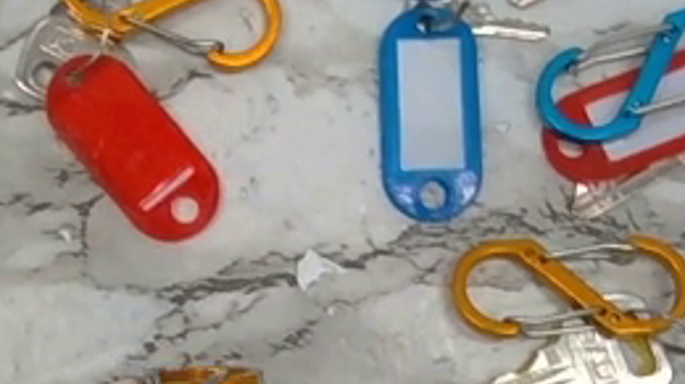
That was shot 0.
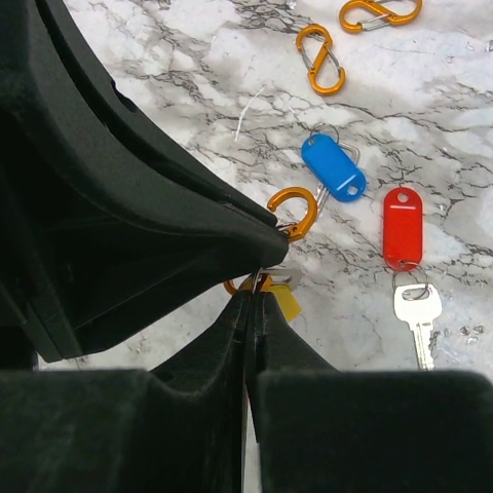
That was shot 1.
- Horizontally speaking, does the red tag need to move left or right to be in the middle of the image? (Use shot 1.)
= left
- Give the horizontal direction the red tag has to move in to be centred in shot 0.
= right
